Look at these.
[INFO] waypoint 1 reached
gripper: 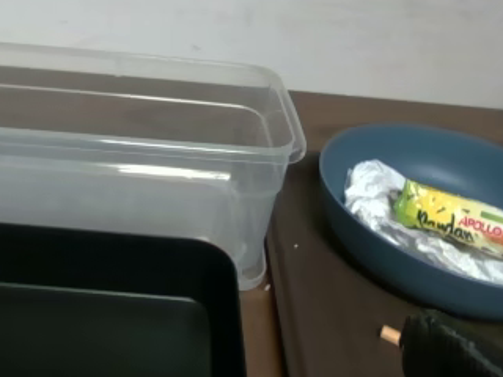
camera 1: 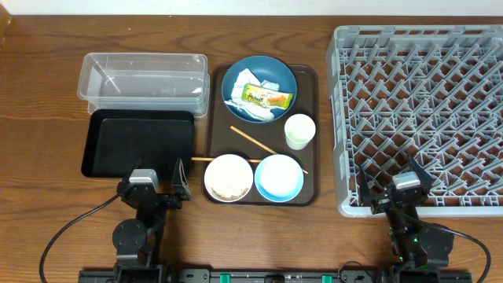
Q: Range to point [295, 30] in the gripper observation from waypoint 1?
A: Maybe 0.593 m.
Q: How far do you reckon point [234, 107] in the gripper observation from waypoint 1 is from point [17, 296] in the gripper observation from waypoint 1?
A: About 0.205 m, straight-line.
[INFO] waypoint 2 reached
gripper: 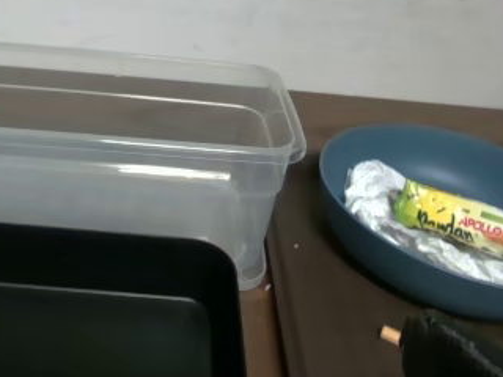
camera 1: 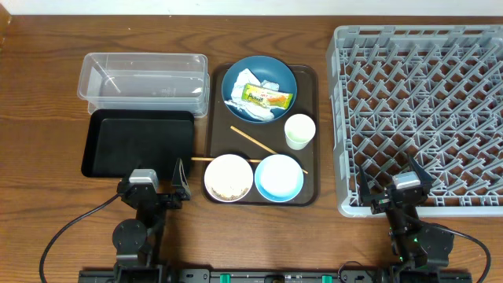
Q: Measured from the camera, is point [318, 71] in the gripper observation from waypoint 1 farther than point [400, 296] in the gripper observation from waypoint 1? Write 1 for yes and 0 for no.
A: 1
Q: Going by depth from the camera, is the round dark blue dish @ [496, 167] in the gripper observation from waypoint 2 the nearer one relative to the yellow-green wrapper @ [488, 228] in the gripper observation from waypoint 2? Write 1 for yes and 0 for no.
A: 0
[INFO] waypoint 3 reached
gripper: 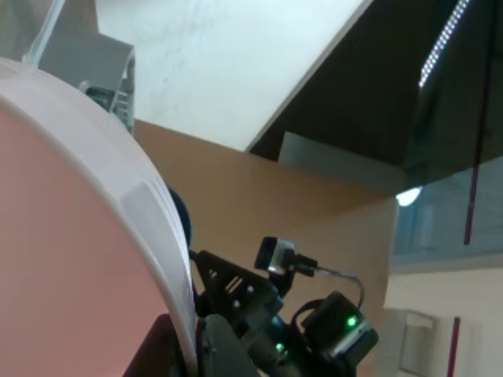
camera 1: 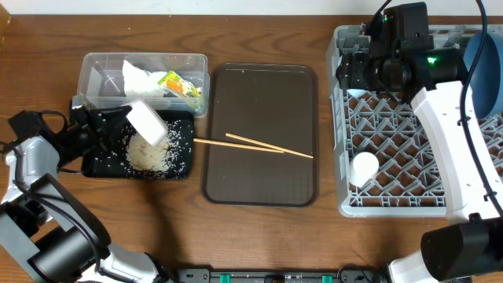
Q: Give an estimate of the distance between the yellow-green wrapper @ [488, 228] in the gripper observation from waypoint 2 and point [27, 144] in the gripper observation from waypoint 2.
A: Looks like 0.319 m.
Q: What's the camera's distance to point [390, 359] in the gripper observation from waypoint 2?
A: About 0.309 m.
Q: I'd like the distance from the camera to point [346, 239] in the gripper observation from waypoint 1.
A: About 0.351 m from the camera.
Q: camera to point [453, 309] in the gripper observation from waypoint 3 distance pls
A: About 2.586 m from the camera.
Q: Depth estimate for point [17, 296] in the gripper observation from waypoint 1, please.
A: That's 0.291 m.
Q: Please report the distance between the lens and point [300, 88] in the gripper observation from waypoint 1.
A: 0.635 m or so.
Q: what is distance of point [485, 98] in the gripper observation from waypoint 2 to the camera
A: Maybe 0.672 m.
